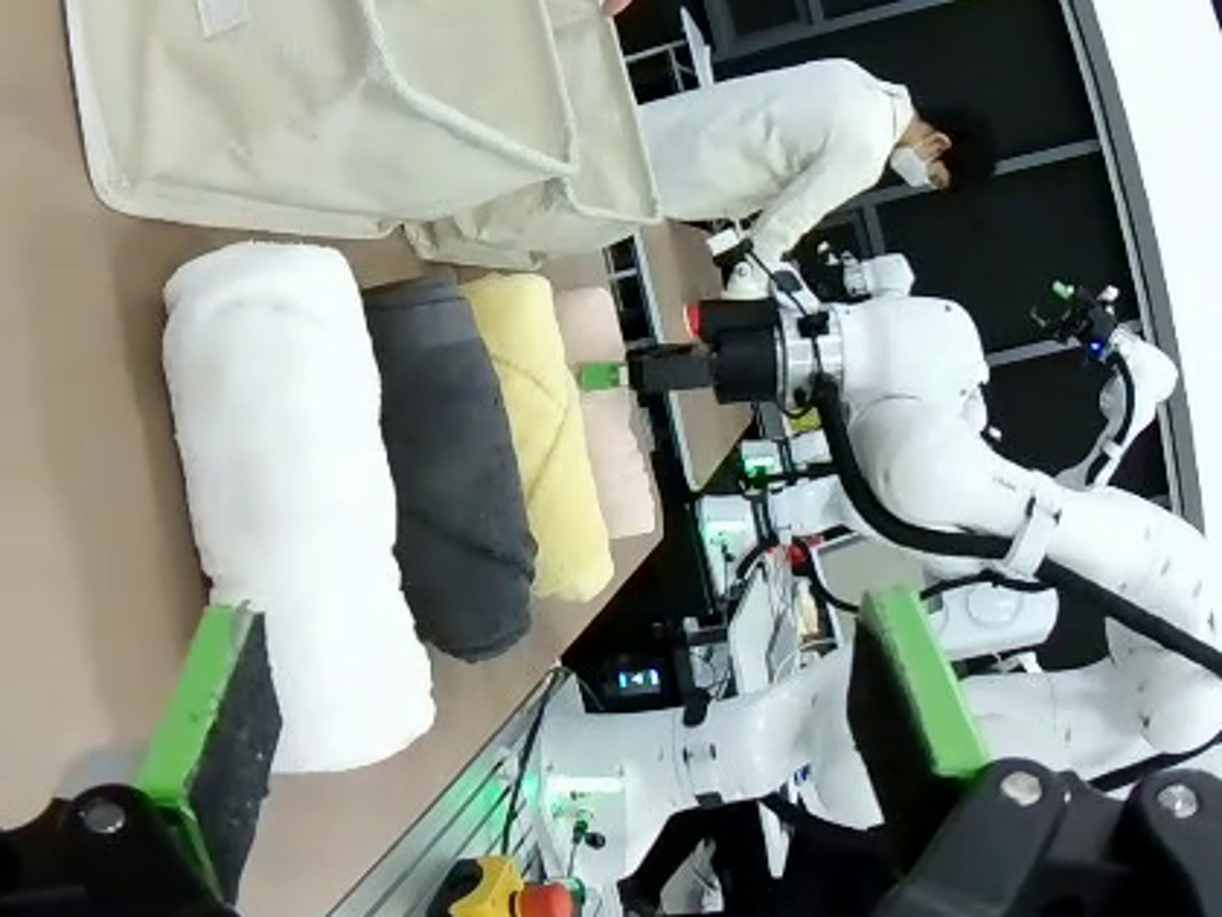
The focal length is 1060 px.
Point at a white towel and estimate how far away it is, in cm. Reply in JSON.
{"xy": [274, 388], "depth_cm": 38.7}
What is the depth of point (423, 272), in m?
0.711
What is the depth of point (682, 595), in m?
2.164
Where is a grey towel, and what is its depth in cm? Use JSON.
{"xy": [464, 540], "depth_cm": 53.8}
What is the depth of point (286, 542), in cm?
38.2
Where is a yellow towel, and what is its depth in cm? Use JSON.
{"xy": [513, 307], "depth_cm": 70.3}
